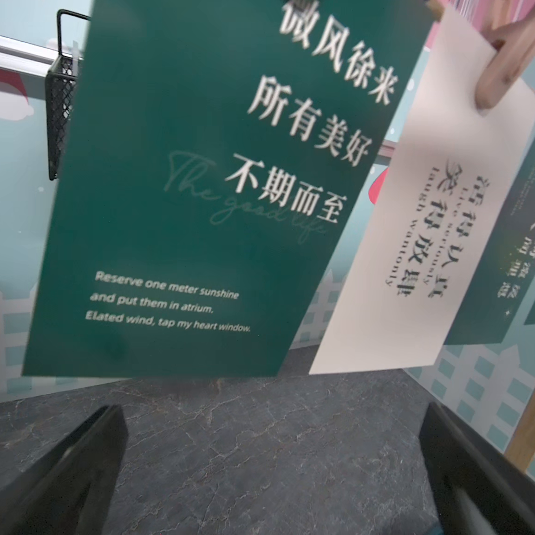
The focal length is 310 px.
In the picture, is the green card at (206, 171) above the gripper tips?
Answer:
Yes.
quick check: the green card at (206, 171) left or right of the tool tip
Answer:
Left.
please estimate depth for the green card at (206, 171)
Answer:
~10.0 centimeters.
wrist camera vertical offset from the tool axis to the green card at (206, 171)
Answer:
6.3 centimeters up.
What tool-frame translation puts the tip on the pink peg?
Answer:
10.0 centimeters to the right, 10.0 centimeters up and 8.9 centimeters forward.
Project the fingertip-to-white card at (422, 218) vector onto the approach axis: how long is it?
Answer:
~8.9 centimeters.
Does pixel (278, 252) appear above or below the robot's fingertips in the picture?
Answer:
Above.
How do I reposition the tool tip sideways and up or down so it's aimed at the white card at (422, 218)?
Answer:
7.9 centimeters to the right and 2.7 centimeters up.
